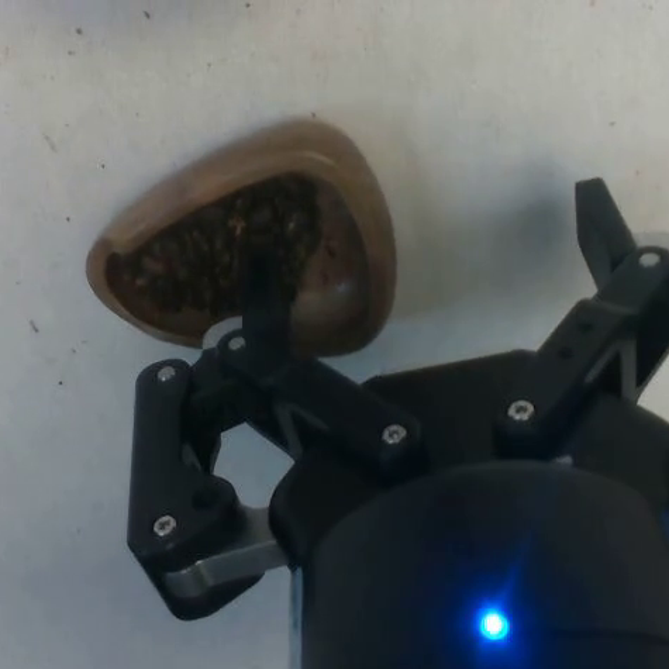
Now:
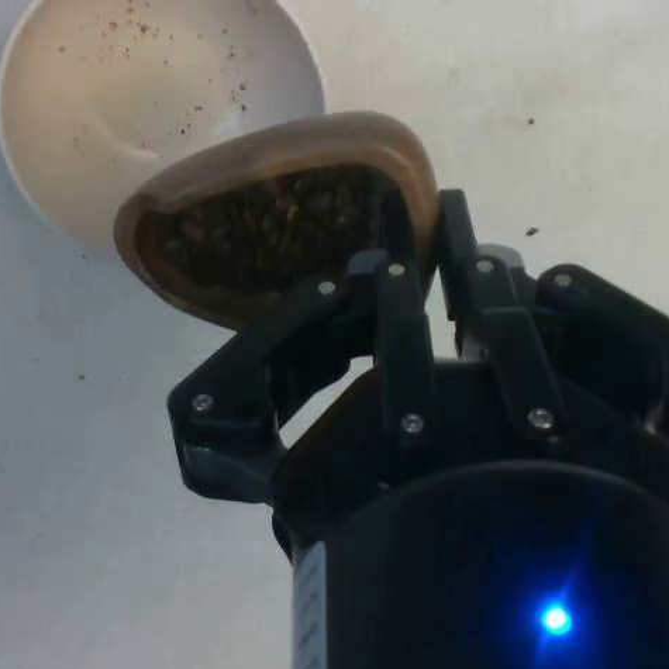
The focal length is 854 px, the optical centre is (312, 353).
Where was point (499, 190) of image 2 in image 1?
out of view
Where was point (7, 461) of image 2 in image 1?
[54, 385]
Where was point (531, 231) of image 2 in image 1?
out of view
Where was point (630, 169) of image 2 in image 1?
out of view
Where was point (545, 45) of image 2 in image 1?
out of view
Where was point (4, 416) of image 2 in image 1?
[26, 322]
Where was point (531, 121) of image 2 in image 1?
out of view
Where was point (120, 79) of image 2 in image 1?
out of view
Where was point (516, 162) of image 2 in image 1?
out of view
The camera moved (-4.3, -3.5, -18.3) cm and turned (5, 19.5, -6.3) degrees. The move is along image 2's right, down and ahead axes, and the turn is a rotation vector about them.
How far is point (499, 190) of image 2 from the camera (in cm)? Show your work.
Match in image 1: out of view, so can't triangulate
Depth by eye ~ 41.0 cm
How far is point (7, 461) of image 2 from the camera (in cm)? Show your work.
Match in image 1: (54, 385)
Lens distortion: small
With the camera's turn undone = (54, 385) rotated by (-5, -19.5, 6.3) degrees = (-325, 421)
Disparity in x = -325 - 7 = -332 px
Pixels from centre = -325 - 312 = -637 px
Depth = (focal length * move right - pixels from centre * move ahead) / disparity = (854 * (-4.3) - (-637) * (-18.3)) / (-332) = (-3672.2 - 11657.1) / (-332) = -15329.3 / (-332) = 46.2 cm
